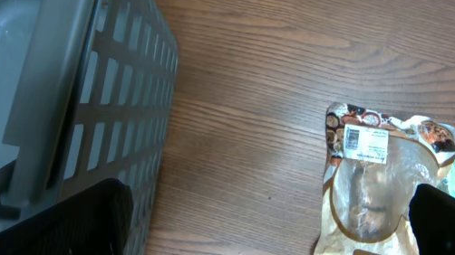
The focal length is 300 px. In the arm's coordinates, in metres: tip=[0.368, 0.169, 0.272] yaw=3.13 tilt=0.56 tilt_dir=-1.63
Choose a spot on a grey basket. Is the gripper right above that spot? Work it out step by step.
Grey basket: pixel (77, 45)
Going straight down, the gripper lands at: (260, 142)
Error right in the picture ≈ -0.069 m
Error up in the picture ≈ 0.051 m
Picture right, in the arm's axes = (cos(yaw), sin(yaw)) = (cos(3.13), sin(3.13)) = (-1.000, 0.012)
Picture up, in the arm's axes = (-sin(yaw), cos(yaw)) = (-0.012, -1.000)
Move = error right * picture right + error up * picture up = -0.069 * (-1.000, 0.012) + 0.051 * (-0.012, -1.000) = (0.068, -0.052) m
Target = tip + move = (0.368, 0.169) + (0.068, -0.052) = (0.436, 0.117) m
Distance to move = sqrt(0.068^2 + (-0.052)^2) = 0.086 m
Lined up (within 0.02 m)? 0.086 >= 0.02, so no
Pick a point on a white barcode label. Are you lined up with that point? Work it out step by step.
White barcode label: pixel (364, 138)
Going straight down, the gripper lands at: (260, 142)
Error right in the picture ≈ 0.119 m
Error up in the picture ≈ 0.007 m
Picture right, in the arm's axes = (cos(yaw), sin(yaw)) = (cos(3.13), sin(3.13)) = (-1.000, 0.012)
Picture up, in the arm's axes = (-sin(yaw), cos(yaw)) = (-0.012, -1.000)
Move = error right * picture right + error up * picture up = 0.119 * (-1.000, 0.012) + 0.007 * (-0.012, -1.000) = (-0.119, -0.006) m
Target = tip + move = (0.368, 0.169) + (-0.119, -0.006) = (0.249, 0.163) m
Distance to move = sqrt((-0.119)^2 + (-0.006)^2) = 0.119 m
Lined up (within 0.02 m)? 0.119 >= 0.02, so no
